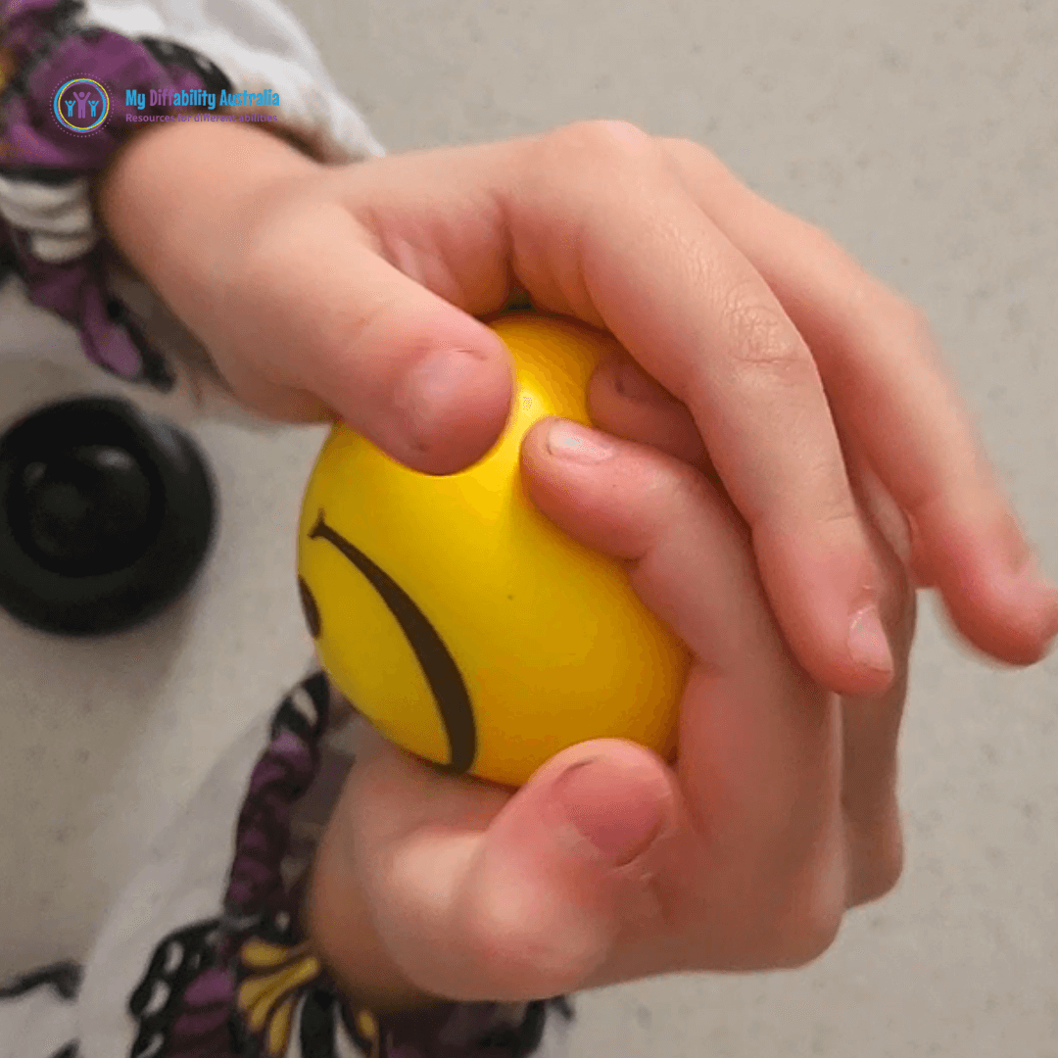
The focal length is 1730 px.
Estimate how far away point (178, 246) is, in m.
0.283
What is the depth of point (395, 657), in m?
0.254
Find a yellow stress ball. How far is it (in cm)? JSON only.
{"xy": [483, 595], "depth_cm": 24.5}
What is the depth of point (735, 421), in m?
0.242
